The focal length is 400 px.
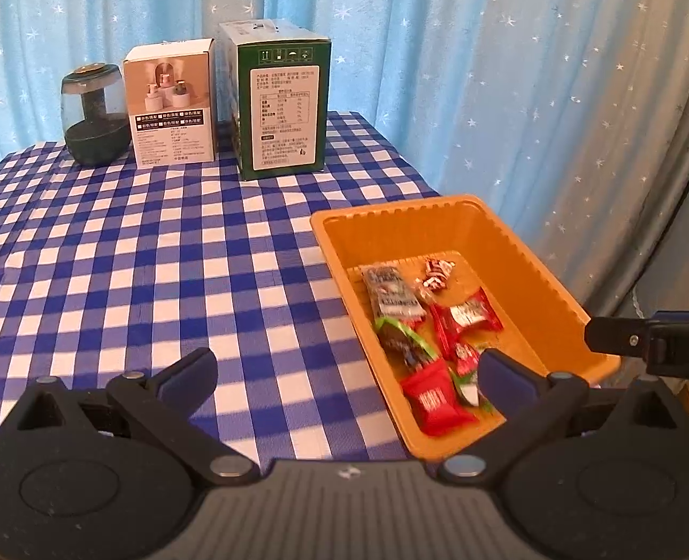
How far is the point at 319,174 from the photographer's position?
1.910 feet

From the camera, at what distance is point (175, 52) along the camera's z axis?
1.549 feet

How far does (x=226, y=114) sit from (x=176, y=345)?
51.7 cm

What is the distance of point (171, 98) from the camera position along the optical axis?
50.9cm

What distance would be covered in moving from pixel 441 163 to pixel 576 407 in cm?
94.3

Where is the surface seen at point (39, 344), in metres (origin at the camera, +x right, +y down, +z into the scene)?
(-0.312, 0.071, 0.318)

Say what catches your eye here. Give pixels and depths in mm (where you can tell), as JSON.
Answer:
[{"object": "pale pack", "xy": [391, 293], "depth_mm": 378}, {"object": "red-and-white candy", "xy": [437, 273], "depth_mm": 424}, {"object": "dark glass jar", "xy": [94, 117]}, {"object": "green-edged wrapper", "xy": [402, 336], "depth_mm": 335}, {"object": "counter", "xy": [119, 264], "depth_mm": 411}, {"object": "green box", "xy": [282, 101], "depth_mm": 492}]

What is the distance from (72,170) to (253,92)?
0.367 meters

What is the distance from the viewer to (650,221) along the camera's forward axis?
0.949 metres

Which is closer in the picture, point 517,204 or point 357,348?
point 357,348

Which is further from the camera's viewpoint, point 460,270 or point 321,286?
point 460,270

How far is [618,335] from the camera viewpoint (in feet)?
0.527

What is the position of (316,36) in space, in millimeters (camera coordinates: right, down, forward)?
(-38, -326, 465)

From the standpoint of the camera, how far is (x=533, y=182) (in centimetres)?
99.9

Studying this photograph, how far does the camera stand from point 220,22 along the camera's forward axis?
0.606 metres

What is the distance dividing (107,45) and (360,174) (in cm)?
65.6

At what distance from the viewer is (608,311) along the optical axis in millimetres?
1162

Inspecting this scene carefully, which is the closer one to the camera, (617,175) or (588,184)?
(617,175)
